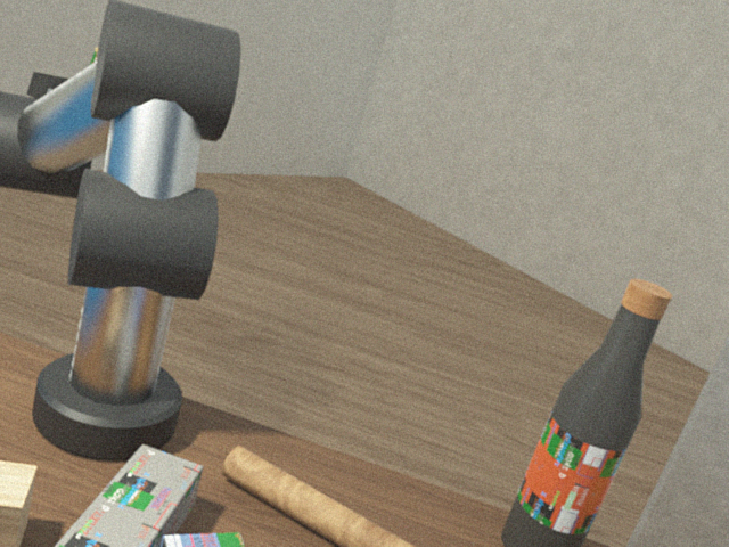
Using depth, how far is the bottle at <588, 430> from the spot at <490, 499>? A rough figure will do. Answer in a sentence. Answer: The distance separating the bottle at <588, 430> and the spot at <490, 499> is roughly 1633 mm.
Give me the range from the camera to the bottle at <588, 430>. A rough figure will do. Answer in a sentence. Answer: The estimated depth of the bottle at <588, 430> from the camera is 579 mm.
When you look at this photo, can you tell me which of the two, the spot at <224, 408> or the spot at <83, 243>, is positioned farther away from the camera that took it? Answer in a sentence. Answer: Between the spot at <83, 243> and the spot at <224, 408>, the one that lies farther from the camera is the spot at <224, 408>.
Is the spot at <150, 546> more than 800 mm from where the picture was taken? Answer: no
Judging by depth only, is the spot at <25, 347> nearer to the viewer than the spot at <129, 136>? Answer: no
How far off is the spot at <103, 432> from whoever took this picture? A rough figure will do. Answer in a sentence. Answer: The spot at <103, 432> has a depth from the camera of 584 mm.
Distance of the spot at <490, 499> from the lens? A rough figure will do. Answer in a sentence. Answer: The picture puts the spot at <490, 499> at a depth of 2130 mm.
